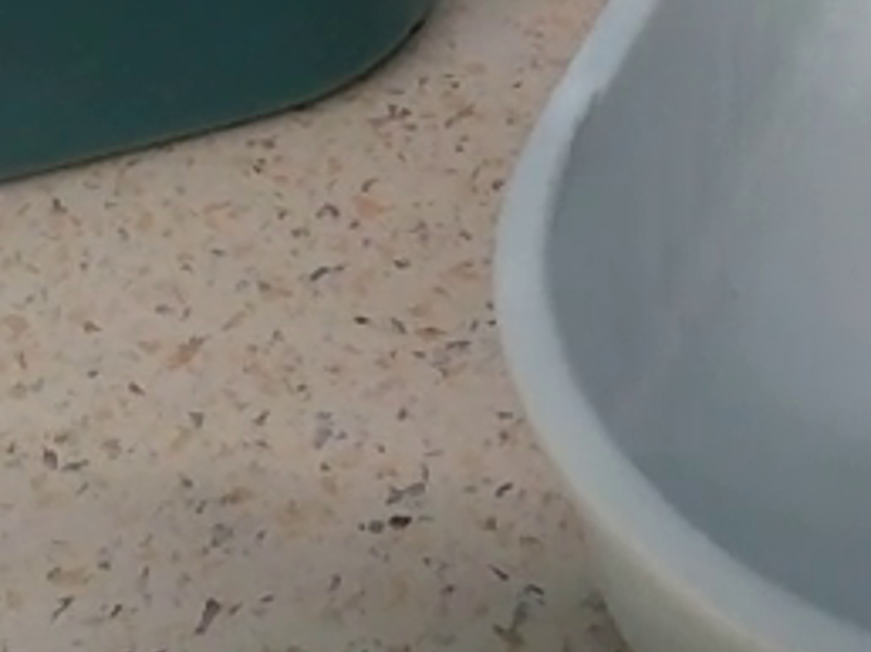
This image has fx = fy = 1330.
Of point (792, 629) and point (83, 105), point (83, 105) is lower.
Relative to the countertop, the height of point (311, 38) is 0.021 m.
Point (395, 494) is 0.000 m above the countertop.
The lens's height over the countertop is 0.164 m.
